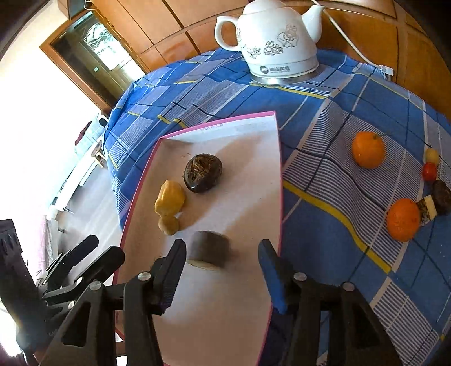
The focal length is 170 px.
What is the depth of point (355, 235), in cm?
11.6
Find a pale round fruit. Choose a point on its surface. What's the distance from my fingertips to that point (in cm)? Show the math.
Where the fingertips would meet: pixel (223, 244), depth ≈ 12.9 cm
Pale round fruit: pixel (168, 224), depth ≈ 18.1 cm
Ahead = object depth - fingertip depth = 18.1 - 12.9 = 5.2 cm
Right of the fingertips ≈ -5.9 cm
Down from the fingertips ≈ -0.6 cm
Straight-line distance = √(ahead² + right² + down²) = √(5.2² + (-5.9)² + (-0.6)²) = 7.9 cm
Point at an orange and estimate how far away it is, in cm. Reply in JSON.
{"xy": [365, 156], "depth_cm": 12.3}
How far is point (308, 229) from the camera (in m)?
0.135
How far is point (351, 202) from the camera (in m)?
0.124
